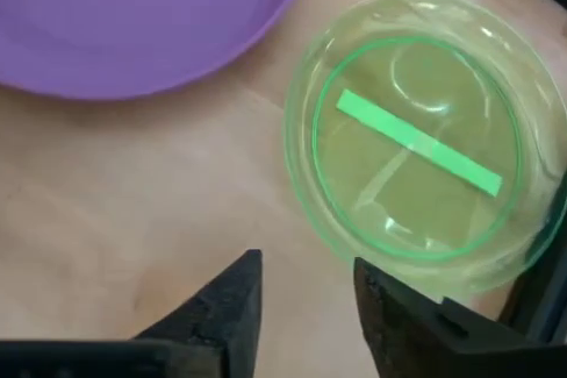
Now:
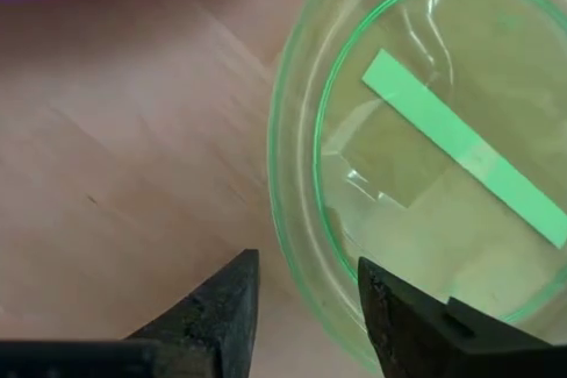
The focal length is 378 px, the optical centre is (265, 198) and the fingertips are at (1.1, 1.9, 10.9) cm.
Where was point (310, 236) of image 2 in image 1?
[318, 199]
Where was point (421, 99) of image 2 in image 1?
[376, 113]
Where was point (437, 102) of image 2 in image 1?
[388, 111]
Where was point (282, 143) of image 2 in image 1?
[293, 150]
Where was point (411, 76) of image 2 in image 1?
[366, 101]
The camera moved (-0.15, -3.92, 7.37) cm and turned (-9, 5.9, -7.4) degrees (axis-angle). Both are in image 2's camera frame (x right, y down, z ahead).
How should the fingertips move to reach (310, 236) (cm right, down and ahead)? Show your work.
In image 1: (318, 199)
Lens distortion: small
With the camera's turn undone = (318, 199) rotated by (9, -5.9, 7.4) degrees = (282, 144)
Disparity in y = 144 − 236 = -92 px
Pixels from centre = 144 − 198 = -54 px
Depth = (focal length × move down − pixels from centre × move ahead) ÷ disparity = (378 × (-3.92) − (-54) × 7.37) ÷ (-92) = (-1481.76 − (-397.98)) ÷ (-92) = -1083.78 ÷ (-92) = 11.8 cm
Right of the camera = (x − centre x) × depth ÷ focal length = (310 − 265) × 11.8 ÷ 378 = 1.4 cm
Down from the camera = (y − centre y) × depth ÷ focal length = (236 − 198) × 11.8 ÷ 378 = 1.2 cm
Offset = (right, down, depth) − fingertips = (1.4, 1.2, 11.8) − (1.1, 1.9, 10.9) = (0.3, -0.7, 0.9) cm
If I closed now, would that point be between the fingertips? maybe
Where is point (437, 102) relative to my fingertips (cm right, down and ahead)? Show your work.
In image 1: (388, 111)
Lens distortion: small
With the camera's turn undone = (388, 111) rotated by (9, -5.9, 7.4) degrees = (365, 64)
Disparity in x = 365 − 437 = -72 px
Pixels from centre = 365 − 265 = 100 px
Depth = (focal length × move right − pixels from centre × move ahead) ÷ disparity = (378 × (-0.15) − 100 × 7.37) ÷ (-72) = (-56.7 − 737) ÷ (-72) = -793.7 ÷ (-72) = 11.0 cm
Right of the camera = (x − centre x) × depth ÷ focal length = (437 − 265) × 11.0 ÷ 378 = 5.0 cm
Down from the camera = (y − centre y) × depth ÷ focal length = (102 − 198) × 11.0 ÷ 378 = -2.8 cm
Offset = (right, down, depth) − fingertips = (5.0, -2.8, 11.0) − (1.1, 1.9, 10.9) = (3.9, -4.7, 0.1) cm
If I closed now, would that point be between the fingertips? no
